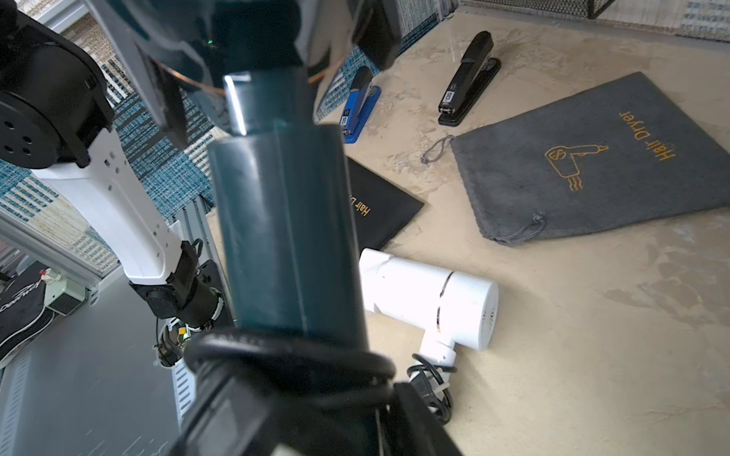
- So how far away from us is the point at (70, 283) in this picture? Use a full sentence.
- The point at (70, 283) sits 0.654 meters from the camera.
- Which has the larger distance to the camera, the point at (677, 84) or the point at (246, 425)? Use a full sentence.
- Comparing how far the point at (677, 84) and the point at (246, 425) are from the camera, the farther is the point at (677, 84).
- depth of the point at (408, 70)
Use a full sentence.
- Relative to the camera, the point at (408, 70) sits at a depth of 0.733 meters.
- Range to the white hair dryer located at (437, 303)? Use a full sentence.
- The camera's distance to the white hair dryer located at (437, 303) comes out to 0.368 meters.
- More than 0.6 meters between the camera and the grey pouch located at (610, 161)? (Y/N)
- N
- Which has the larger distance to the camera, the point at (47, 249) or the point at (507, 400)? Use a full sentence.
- From the camera's viewpoint, the farther of the point at (47, 249) and the point at (507, 400) is the point at (47, 249).
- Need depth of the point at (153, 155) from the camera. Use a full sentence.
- The point at (153, 155) appears at a camera distance of 0.659 meters.
